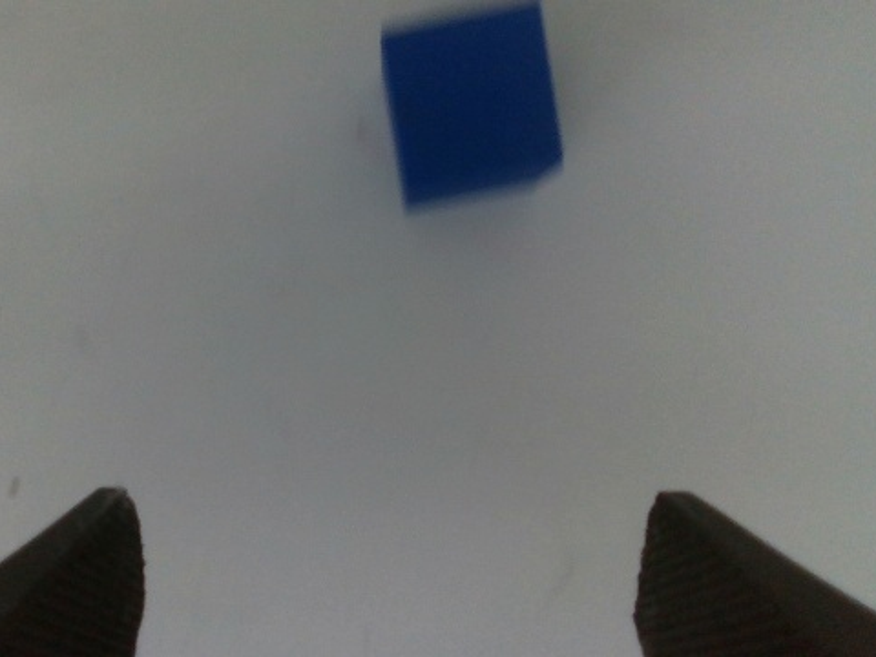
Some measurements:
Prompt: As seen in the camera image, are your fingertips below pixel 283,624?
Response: no

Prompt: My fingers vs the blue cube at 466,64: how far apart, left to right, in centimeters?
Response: 3.1 cm to the right

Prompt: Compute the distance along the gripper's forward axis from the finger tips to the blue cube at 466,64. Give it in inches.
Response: 6.8 in

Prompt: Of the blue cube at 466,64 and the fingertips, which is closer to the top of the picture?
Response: the blue cube at 466,64

